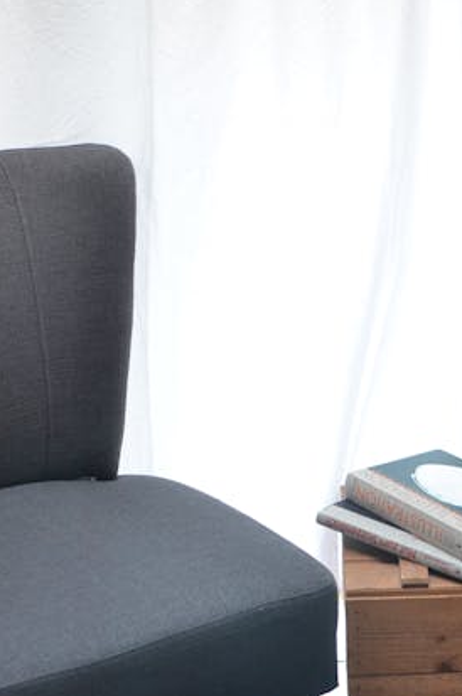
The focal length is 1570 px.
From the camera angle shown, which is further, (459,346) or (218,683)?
(459,346)

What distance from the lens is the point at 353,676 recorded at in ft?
6.87

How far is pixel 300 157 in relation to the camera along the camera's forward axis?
2.47m

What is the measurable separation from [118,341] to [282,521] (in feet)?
2.00

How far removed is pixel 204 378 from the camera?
2587 mm

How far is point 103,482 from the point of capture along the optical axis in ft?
7.13

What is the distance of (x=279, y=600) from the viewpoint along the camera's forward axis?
1870mm

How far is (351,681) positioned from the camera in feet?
6.89

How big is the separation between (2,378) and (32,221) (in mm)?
214

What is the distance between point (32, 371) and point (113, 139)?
492 mm

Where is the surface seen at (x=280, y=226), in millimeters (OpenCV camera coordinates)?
(79, -193, 2511)

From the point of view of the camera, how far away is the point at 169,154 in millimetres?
2465

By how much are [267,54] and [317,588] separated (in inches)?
35.9

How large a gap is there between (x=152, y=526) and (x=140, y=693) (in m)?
0.28

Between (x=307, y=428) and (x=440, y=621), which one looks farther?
(x=307, y=428)

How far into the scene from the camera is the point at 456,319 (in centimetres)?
255

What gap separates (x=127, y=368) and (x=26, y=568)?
1.37 feet

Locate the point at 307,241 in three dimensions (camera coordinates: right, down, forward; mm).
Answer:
(122, -168, 2502)

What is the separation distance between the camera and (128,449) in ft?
8.57

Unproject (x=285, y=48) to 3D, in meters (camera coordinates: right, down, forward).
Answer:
(0.08, -0.46, 2.42)
